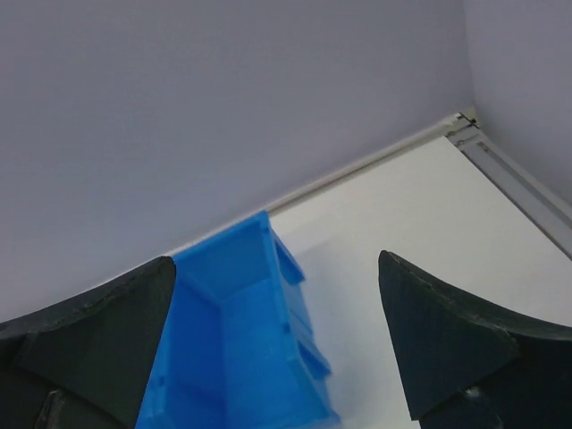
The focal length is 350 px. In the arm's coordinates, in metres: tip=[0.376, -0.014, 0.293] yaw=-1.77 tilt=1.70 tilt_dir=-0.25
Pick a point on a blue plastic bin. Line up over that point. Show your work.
Blue plastic bin: at (239, 364)
Going straight down, the gripper lands: below the image
Offset right in the image ≈ -0.184 m
Offset up in the image ≈ 0.104 m
Image right, in the arm's axes = (cos(yaw), sin(yaw)) = (cos(-1.77), sin(-1.77)) = (-0.198, -0.980)
Image up, in the arm's axes = (-sin(yaw), cos(yaw)) = (0.980, -0.198)
Move = offset right * image right + offset up * image up = -0.184 * (-0.198, -0.980) + 0.104 * (0.980, -0.198) = (0.138, 0.160) m
New position = tip + move = (0.376, -0.014) + (0.138, 0.160) = (0.514, 0.146) m
Distance to move = sqrt(0.138^2 + 0.160^2) = 0.211 m
Lined up before the move (within 0.02 m)? 0.211 >= 0.02, so no
